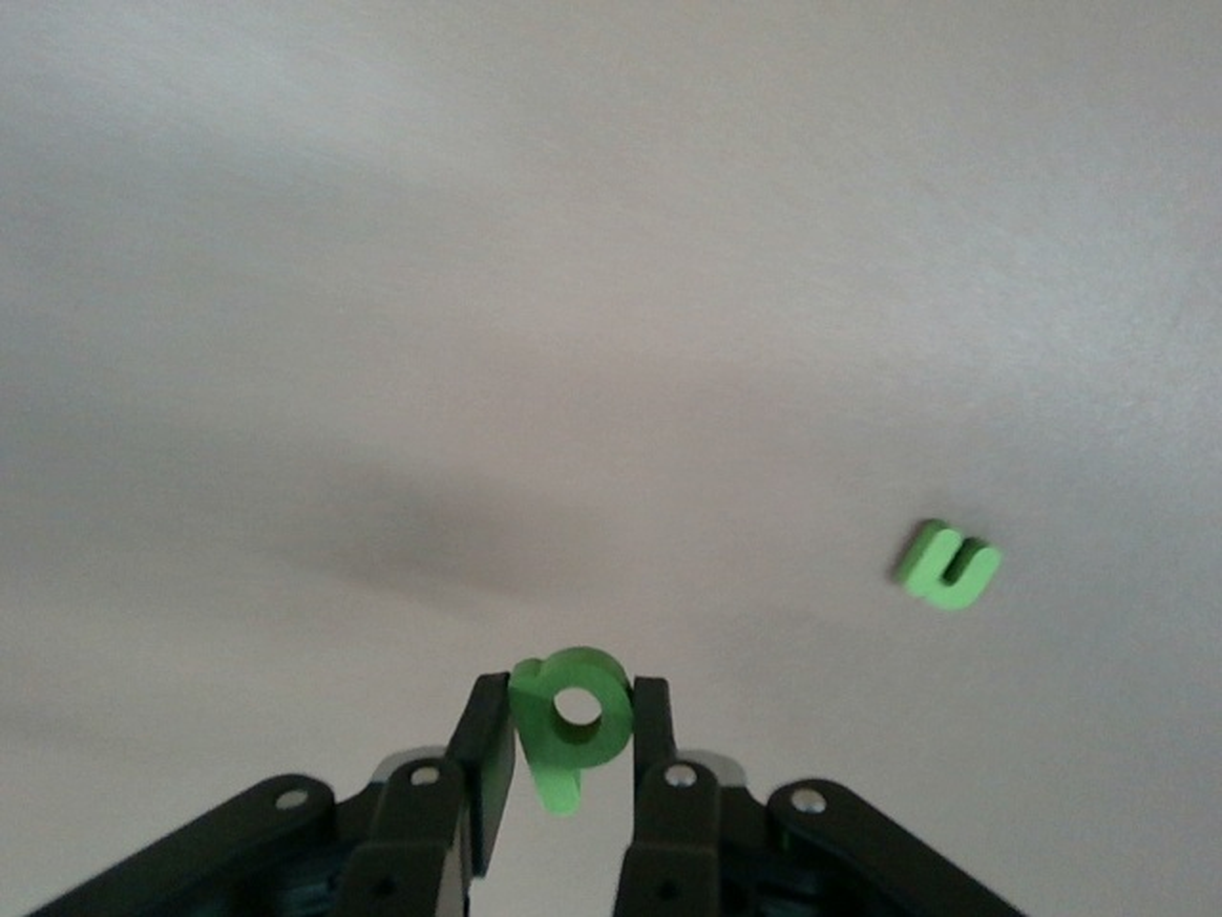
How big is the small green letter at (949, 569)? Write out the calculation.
Physical size ≈ 2.7 cm
Edges: (909, 549), (986, 588)
Size in pixels = √((986 - 909)² + (588 - 549)²) = 86 px
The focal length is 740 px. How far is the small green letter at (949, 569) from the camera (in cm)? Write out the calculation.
Distance from the camera = focal length · physical size / size in pixels = 740 · 2.7 / 86 = 23.2 cm
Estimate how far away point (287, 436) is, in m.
0.23
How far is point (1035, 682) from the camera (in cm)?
24.6
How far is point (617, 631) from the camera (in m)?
0.24
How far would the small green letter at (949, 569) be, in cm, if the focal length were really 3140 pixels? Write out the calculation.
Distance from the camera = focal length · physical size / size in pixels = 3140 · 2.7 / 86 = 98.6 cm
